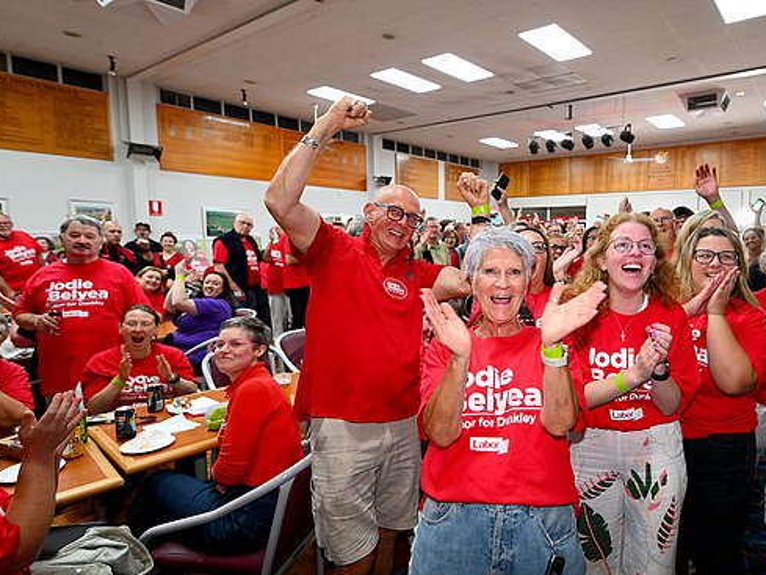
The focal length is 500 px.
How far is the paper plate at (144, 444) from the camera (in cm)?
243.5
